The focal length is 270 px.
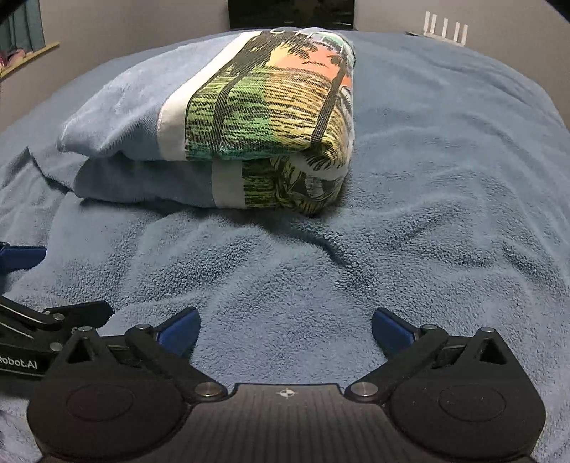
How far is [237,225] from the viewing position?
0.531ft

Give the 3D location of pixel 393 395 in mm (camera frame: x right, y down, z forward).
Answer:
(25, 35, 52)

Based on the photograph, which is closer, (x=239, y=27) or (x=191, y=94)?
(x=191, y=94)

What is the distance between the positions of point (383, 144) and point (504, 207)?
0.12m

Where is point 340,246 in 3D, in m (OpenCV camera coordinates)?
(0.029, -0.001, 0.149)

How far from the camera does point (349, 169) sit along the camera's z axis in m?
0.19

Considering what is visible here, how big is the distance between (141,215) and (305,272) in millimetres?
129

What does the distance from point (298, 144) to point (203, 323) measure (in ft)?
0.32

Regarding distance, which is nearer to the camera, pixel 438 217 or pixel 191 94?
pixel 191 94

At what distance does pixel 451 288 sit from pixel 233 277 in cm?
12.7

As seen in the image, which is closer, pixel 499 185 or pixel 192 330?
pixel 192 330

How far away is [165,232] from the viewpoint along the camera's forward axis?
0.528ft

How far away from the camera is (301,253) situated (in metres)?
0.15

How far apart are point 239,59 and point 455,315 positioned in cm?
20.5

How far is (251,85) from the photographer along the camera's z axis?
120 millimetres

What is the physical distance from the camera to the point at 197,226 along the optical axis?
0.16 m

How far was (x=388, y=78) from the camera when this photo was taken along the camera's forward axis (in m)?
0.32

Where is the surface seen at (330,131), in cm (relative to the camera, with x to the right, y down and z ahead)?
(2.0, -5.7, 11.7)

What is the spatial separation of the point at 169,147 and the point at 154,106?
29mm

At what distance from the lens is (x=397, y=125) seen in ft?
0.76

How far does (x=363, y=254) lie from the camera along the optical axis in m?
0.15

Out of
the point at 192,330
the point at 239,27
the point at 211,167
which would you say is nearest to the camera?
the point at 192,330

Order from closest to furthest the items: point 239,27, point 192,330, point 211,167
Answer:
point 192,330 < point 211,167 < point 239,27
